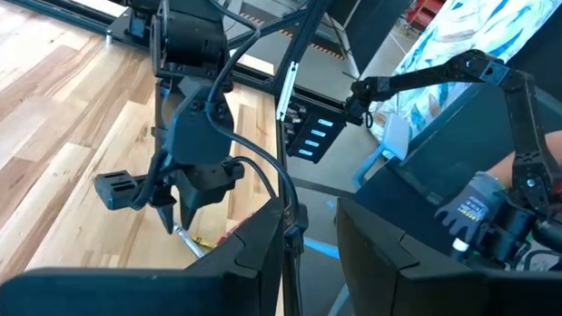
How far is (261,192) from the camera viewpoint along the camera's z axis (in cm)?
55.4

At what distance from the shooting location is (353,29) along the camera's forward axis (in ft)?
12.959

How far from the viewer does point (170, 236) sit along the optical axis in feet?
1.389

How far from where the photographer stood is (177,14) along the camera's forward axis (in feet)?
0.929

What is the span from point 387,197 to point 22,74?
119.1 centimetres

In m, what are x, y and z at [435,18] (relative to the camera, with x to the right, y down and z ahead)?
(1.293, -1.167, 2.429)

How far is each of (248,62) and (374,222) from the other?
0.856 meters

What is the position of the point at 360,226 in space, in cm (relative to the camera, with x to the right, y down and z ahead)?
(2.2, 1.9, 7.9)

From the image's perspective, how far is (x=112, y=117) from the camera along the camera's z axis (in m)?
0.531

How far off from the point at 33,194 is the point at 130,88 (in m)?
0.289

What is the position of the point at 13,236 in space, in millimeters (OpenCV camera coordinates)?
(-315, 93, 347)

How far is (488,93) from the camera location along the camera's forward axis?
43.01 inches

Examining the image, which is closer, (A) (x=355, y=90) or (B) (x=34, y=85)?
(B) (x=34, y=85)

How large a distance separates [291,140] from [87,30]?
22.84 inches

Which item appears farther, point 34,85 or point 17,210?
point 34,85

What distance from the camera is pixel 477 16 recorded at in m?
1.985

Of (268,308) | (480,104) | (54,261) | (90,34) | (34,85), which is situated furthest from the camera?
(480,104)

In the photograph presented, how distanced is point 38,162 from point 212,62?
317 mm

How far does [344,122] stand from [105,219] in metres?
0.671

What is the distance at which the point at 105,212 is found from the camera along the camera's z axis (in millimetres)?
410

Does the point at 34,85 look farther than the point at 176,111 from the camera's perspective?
Yes

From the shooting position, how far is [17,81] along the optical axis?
50.2 centimetres

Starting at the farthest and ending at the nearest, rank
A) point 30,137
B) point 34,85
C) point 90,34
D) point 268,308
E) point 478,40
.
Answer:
point 478,40 → point 90,34 → point 34,85 → point 30,137 → point 268,308
